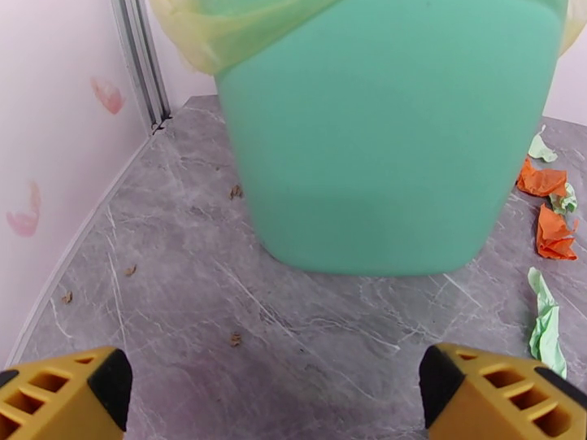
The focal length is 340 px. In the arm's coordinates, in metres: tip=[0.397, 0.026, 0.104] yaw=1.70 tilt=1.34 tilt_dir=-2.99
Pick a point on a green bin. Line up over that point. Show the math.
Green bin: at (392, 132)
Spot straight below the gripper: (297, 426)
Gap right in the picture: about 0.047 m
Gap up in the picture: about 0.083 m
Picture right, in the arm's axes = (cos(yaw), sin(yaw)) = (cos(1.70), sin(1.70)) = (-0.129, 0.992)
Picture up, in the arm's axes = (-sin(yaw), cos(yaw)) = (-0.992, -0.129)
Move = gap right * picture right + gap up * picture up = 0.047 * (-0.129, 0.992) + 0.083 * (-0.992, -0.129) = (-0.088, 0.036) m
New position = tip + move = (0.397, 0.026) + (-0.088, 0.036) = (0.309, 0.062) m
Distance to move = sqrt((-0.088)^2 + 0.036^2) = 0.095 m
Already lined up (within 0.02 m)? 0.095 >= 0.02, so no
